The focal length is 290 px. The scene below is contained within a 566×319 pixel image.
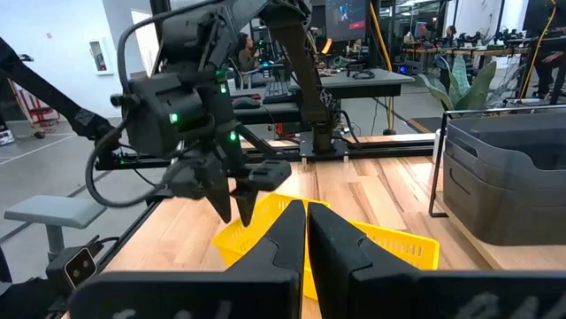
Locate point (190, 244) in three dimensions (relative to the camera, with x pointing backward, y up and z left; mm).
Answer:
(-468, -135, 149)

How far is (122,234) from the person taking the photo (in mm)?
503

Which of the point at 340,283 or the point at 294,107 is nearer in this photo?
the point at 340,283

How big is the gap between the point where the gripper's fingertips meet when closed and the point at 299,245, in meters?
0.040

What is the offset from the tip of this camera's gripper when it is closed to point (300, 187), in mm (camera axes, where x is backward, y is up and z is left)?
(-515, -38, -29)

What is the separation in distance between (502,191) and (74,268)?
0.534 metres

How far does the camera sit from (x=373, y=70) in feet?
4.122

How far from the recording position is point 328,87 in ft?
3.486

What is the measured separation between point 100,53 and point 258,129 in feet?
14.598

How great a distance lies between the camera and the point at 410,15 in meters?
4.283

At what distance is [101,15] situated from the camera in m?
4.160

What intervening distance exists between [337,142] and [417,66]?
4236 mm

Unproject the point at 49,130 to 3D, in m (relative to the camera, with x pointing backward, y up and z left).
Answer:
(-4.113, 0.445, 3.357)

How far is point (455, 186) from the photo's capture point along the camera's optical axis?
0.408 m

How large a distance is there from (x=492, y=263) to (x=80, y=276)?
512 mm

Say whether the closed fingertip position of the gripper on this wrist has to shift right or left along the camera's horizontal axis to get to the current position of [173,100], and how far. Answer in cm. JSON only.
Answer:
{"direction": "left", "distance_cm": 11.8}

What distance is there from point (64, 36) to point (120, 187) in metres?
3.144

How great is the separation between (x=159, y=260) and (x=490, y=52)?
4325 mm

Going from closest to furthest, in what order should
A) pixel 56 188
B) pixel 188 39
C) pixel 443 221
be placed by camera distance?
1. pixel 188 39
2. pixel 443 221
3. pixel 56 188

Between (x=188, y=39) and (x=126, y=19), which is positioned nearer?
(x=188, y=39)

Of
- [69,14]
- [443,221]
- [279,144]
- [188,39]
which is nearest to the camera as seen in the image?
[188,39]

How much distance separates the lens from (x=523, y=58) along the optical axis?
3.311 metres

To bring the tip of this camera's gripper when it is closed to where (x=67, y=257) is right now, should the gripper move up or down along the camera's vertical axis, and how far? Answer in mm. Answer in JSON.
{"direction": "down", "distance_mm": 105}

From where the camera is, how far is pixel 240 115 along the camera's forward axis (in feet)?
3.515

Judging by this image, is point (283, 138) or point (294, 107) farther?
point (294, 107)

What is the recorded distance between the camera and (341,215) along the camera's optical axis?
51.7 cm

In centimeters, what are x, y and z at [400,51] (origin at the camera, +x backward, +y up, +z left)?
(-447.7, 171.7, -185.5)
